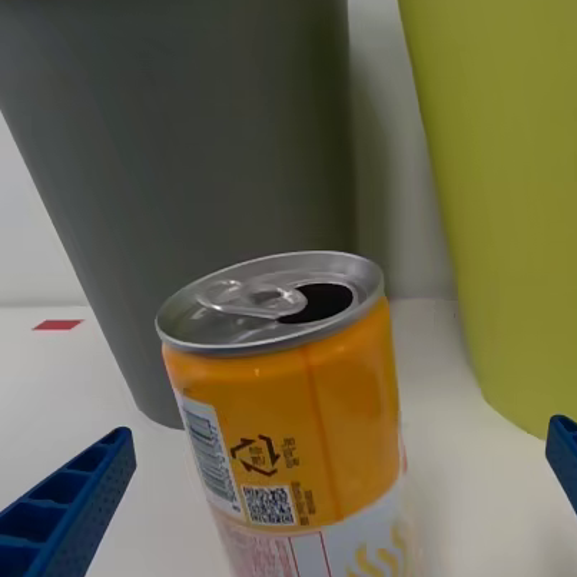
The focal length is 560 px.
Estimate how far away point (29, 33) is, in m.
0.219
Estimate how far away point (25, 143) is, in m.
0.261
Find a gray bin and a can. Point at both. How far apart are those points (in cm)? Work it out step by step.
Gray bin: at (188, 146), depth ≈ 24.0 cm
Can: at (301, 460), depth ≈ 11.5 cm
Gap in the image plane ≈ 10.9 cm
Depth gap = 24.0 - 11.5 = 12.5 cm
Distance = sqrt(gap in the image plane^2 + depth gap^2) = sqrt(10.9^2 + 12.5^2) = 16.6 cm
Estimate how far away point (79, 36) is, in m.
0.215
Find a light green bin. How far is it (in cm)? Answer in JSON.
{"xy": [560, 103], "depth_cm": 18.7}
